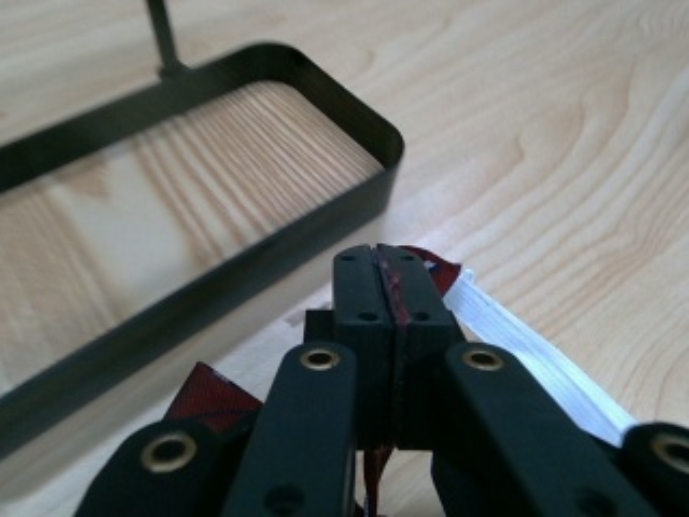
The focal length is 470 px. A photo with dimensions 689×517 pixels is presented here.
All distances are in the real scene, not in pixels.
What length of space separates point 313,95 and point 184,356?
134mm

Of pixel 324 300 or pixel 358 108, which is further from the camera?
pixel 358 108

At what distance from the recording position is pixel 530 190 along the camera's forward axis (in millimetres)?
217

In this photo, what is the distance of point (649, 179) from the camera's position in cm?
22.7

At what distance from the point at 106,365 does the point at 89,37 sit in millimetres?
207

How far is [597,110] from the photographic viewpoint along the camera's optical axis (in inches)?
9.96

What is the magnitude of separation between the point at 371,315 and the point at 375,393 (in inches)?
0.54

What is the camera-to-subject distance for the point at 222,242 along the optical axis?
7.05 inches

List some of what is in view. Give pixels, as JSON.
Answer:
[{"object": "thin red strip", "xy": [442, 272]}, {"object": "white band", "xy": [528, 350]}]

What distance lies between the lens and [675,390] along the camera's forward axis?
0.558ft

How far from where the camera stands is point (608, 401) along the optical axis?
0.539ft

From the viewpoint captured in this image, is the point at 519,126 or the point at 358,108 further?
the point at 519,126

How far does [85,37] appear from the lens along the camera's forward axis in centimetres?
25.5

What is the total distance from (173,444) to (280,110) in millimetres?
189

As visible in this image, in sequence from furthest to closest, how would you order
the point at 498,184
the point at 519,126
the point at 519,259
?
the point at 519,126
the point at 498,184
the point at 519,259

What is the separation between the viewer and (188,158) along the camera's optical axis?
200mm

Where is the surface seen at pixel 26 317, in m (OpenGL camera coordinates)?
(-0.109, -0.020, -0.155)

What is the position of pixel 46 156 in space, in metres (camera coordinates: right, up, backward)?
(-0.121, 0.042, -0.183)
